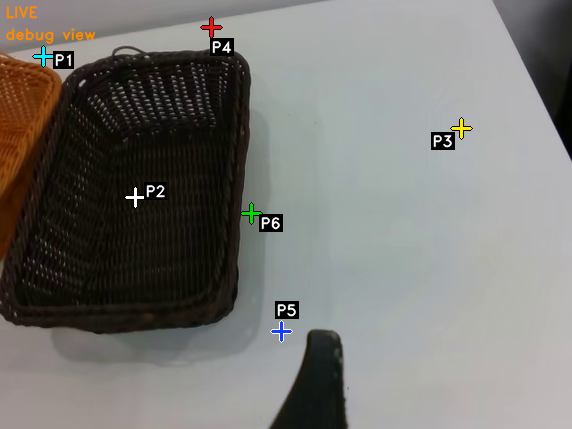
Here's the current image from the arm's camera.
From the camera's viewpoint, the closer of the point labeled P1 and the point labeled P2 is the point labeled P2.
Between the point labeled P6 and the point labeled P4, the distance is 28.6 centimetres.
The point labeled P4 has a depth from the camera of 70.2 centimetres.
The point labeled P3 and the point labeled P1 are 57.3 centimetres apart.
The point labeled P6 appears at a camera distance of 55.9 centimetres.
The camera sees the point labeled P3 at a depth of 58.4 centimetres.
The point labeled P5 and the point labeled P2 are 22.6 centimetres apart.
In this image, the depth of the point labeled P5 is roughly 49.8 centimetres.
